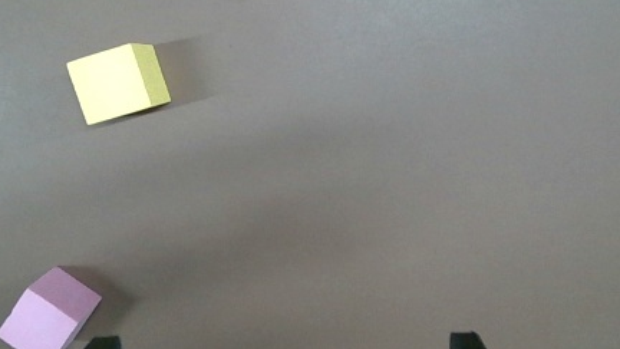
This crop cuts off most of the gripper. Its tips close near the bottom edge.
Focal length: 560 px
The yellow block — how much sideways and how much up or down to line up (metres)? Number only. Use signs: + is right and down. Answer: -0.170, -0.069
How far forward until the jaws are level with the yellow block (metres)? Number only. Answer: 0.348
